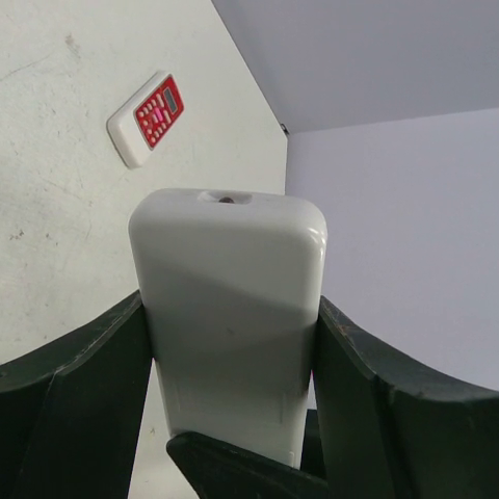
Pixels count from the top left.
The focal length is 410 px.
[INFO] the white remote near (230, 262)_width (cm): 5.1
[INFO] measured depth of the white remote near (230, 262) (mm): 110
